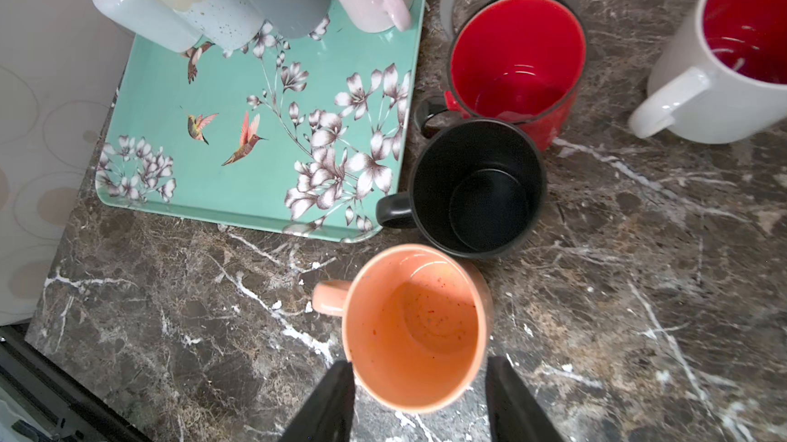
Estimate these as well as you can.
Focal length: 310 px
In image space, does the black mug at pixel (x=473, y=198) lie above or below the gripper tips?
In the picture, the black mug at pixel (x=473, y=198) is above the gripper tips.
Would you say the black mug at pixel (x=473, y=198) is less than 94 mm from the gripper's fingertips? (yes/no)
no
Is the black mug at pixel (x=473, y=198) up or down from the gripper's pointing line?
In the gripper frame, pointing straight at the black mug at pixel (x=473, y=198) requires the gripper to move down.
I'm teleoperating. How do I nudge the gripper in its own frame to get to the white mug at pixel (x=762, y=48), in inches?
It's 9.6 in to the right, 3.2 in up and 6.9 in forward in the gripper's frame.
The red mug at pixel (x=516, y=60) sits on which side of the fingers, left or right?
Easy: right.
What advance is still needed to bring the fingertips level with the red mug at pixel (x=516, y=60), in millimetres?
216 mm forward.
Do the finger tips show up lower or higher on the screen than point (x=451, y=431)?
In the picture, the finger tips appear higher than point (x=451, y=431).
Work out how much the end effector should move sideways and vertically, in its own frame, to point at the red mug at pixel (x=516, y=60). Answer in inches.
The alignment correction needed for the red mug at pixel (x=516, y=60) in gripper coordinates is 3.3 in to the right and 2.8 in up.
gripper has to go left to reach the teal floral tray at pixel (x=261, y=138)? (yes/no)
yes
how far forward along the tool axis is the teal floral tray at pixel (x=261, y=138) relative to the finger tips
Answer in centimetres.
About 29.0 cm along the axis.
